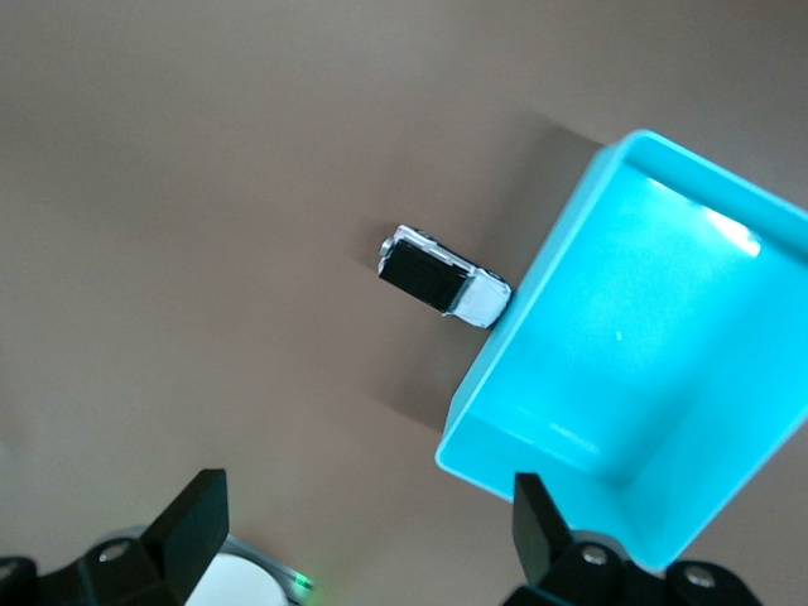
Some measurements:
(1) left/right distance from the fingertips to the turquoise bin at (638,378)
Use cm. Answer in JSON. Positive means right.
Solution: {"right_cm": 25.1}
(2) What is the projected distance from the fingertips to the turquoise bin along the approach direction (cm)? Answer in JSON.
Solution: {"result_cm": 32.8}
